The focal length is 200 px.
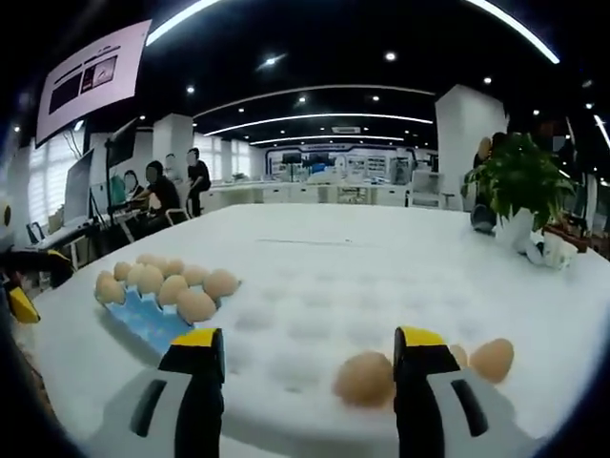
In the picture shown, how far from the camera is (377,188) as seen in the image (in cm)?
253.6

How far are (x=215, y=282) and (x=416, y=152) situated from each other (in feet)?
20.50

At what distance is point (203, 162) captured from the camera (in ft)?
10.35

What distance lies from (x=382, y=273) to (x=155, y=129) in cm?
506.1

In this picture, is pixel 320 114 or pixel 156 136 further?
pixel 320 114

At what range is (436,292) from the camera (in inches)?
9.75

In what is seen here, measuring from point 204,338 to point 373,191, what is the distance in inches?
109.82

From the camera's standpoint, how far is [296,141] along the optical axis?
523.3 cm

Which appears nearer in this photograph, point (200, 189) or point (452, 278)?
point (452, 278)

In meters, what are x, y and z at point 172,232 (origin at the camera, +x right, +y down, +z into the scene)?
(-0.488, -0.015, 0.609)

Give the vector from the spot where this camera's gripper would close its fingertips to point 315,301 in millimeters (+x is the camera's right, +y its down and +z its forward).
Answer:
(-3, 13, 79)

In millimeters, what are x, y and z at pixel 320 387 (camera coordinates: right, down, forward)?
(8, 103, 109)

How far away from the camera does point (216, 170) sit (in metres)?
5.29

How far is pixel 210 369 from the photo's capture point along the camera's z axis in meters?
0.07

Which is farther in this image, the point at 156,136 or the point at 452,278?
the point at 156,136

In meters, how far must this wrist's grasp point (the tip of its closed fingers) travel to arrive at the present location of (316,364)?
0.04

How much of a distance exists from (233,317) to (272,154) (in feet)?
19.31

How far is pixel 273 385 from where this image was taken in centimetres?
11.0

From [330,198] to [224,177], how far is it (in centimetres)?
397.5

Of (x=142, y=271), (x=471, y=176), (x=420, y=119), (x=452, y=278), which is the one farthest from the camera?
(x=420, y=119)

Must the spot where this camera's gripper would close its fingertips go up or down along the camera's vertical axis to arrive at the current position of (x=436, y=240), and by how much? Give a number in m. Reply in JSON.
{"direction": "up", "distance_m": 0.044}

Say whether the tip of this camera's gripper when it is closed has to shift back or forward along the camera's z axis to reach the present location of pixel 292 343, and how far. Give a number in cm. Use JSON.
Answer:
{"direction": "forward", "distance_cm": 2.0}

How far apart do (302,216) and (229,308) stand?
592 mm

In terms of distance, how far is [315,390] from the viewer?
10.7 centimetres

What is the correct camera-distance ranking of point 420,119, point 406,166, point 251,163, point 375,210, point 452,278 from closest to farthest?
1. point 452,278
2. point 375,210
3. point 406,166
4. point 420,119
5. point 251,163

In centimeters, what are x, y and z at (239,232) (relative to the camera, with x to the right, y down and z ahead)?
(-20.7, -1.2, 58.2)

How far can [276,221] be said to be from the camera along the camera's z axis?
690mm
